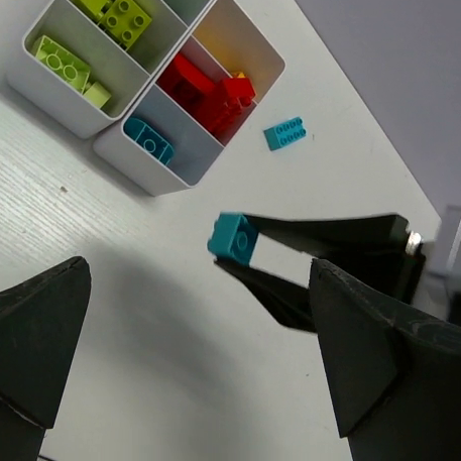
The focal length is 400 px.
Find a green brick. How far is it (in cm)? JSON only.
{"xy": [124, 21], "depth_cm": 33.4}
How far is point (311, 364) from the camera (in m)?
0.578
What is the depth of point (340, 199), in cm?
66.1
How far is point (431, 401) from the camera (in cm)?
6.6
